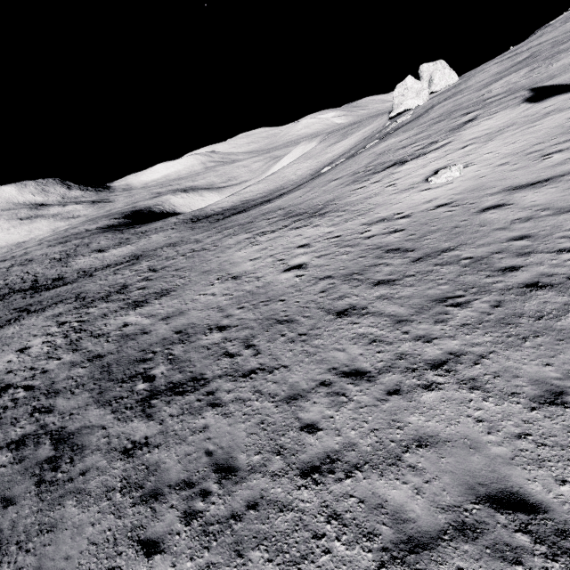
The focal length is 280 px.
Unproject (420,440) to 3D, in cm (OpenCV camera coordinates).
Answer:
(286, 327, 600)

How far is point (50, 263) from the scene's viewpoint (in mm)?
56875

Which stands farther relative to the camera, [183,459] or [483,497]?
[183,459]

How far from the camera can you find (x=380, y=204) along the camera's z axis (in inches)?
763

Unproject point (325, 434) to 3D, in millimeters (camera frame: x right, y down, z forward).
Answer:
(980, 3607, 6891)

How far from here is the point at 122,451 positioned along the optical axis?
8664 millimetres

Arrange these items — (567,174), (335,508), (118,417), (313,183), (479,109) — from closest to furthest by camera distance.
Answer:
(335,508) → (118,417) → (567,174) → (479,109) → (313,183)

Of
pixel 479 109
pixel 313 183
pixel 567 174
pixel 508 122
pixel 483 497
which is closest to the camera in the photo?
pixel 483 497

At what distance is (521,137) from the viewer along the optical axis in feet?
58.0

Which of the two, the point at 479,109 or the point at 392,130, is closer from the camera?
the point at 479,109

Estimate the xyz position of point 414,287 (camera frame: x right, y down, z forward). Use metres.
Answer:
(4.78, 0.08, 10.52)

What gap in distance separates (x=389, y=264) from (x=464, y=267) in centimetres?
292

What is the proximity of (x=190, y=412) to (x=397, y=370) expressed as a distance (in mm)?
6518

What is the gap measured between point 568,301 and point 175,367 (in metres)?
13.0

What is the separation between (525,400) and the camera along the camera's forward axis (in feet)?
19.4

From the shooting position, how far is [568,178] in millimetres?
12172

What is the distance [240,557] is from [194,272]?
19.8 meters

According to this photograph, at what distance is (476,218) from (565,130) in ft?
30.8

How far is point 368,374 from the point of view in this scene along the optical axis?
7980 mm

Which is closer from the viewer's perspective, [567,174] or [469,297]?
[469,297]

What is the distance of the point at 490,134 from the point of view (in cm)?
2042

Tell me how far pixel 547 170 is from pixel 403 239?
7244 mm

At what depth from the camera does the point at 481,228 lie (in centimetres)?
1199
